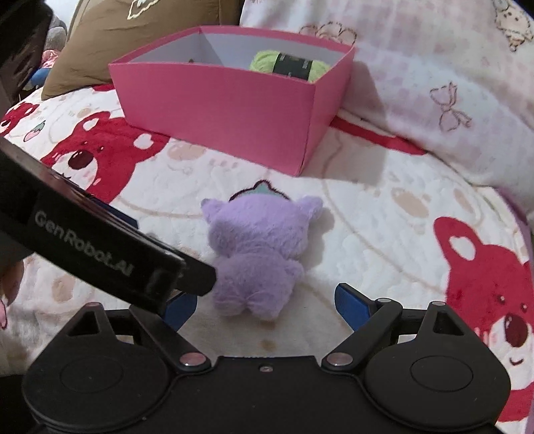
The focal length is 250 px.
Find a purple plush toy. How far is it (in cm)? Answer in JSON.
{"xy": [257, 247], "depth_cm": 16.2}
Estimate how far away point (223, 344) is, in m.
0.151
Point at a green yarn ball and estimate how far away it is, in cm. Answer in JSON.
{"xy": [286, 65], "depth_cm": 24.3}
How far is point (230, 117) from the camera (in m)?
0.229
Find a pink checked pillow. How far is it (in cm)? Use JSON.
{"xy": [434, 67], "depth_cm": 23.3}
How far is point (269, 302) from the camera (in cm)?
14.3
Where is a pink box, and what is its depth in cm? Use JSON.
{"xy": [227, 103], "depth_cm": 21.5}
